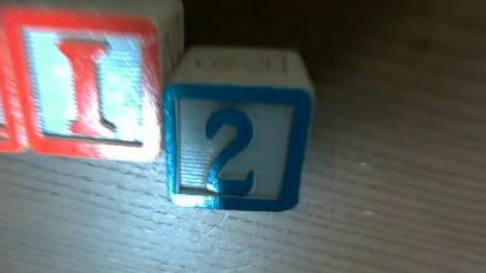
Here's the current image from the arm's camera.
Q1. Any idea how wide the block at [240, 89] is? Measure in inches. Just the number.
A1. 1.2

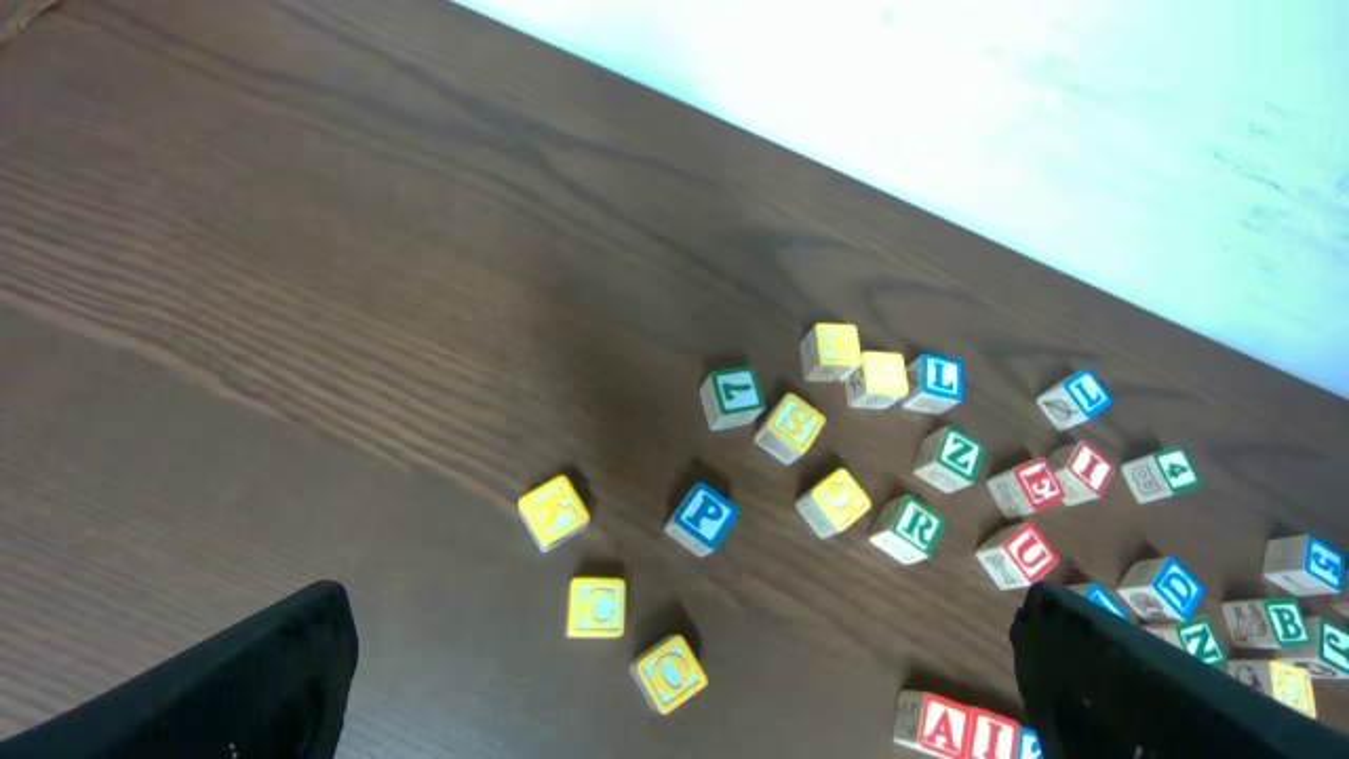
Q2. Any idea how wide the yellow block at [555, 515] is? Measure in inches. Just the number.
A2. 1.3

